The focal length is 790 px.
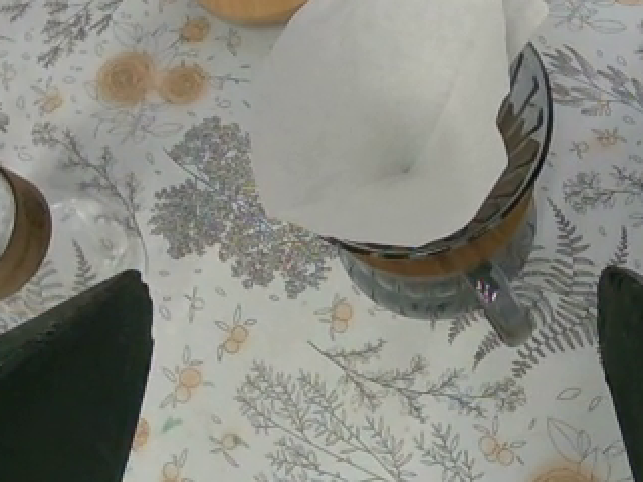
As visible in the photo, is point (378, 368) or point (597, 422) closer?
point (597, 422)

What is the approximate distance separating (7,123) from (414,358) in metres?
0.311

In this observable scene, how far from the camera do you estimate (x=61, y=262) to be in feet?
1.626

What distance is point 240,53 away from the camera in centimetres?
50.1

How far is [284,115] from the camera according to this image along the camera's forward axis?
0.278m

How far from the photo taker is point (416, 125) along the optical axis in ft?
1.103

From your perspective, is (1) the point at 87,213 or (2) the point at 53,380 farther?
(1) the point at 87,213

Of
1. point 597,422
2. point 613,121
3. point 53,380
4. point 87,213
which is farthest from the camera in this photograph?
point 87,213

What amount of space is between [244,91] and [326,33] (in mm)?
218

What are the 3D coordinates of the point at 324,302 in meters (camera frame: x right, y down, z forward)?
(0.002, 0.034, 0.450)

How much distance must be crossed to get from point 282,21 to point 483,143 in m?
0.275

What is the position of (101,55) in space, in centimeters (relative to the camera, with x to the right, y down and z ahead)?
(-14.5, -12.4, 52.6)

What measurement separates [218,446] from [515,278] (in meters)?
0.187

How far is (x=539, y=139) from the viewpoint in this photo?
277mm

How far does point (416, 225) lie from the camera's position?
0.263 metres

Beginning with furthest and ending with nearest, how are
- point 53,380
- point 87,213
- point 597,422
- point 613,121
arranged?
1. point 87,213
2. point 613,121
3. point 597,422
4. point 53,380

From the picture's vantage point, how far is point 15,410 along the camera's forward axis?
98 millimetres

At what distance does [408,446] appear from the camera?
421 mm

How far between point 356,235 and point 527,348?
7.54 inches

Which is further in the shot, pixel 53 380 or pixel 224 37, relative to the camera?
pixel 224 37

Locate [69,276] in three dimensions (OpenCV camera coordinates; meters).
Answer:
(-0.152, 0.021, 0.492)

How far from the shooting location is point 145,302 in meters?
0.151

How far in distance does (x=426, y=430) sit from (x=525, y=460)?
2.08 inches
